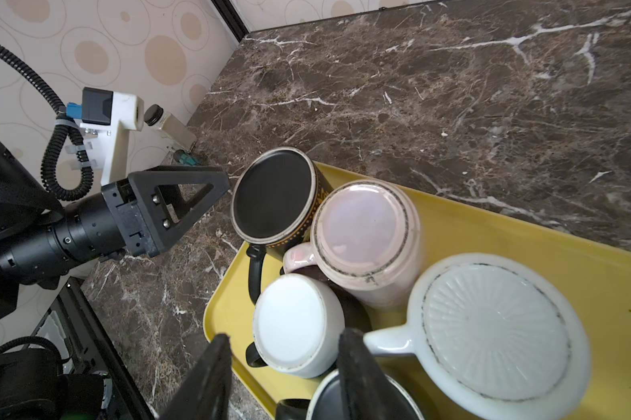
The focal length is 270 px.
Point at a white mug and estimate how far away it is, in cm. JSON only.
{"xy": [364, 248], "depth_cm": 19.5}
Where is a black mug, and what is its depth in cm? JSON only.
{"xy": [281, 188], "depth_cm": 26.9}
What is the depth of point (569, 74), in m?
0.294
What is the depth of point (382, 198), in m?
0.205
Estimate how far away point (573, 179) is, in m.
0.251
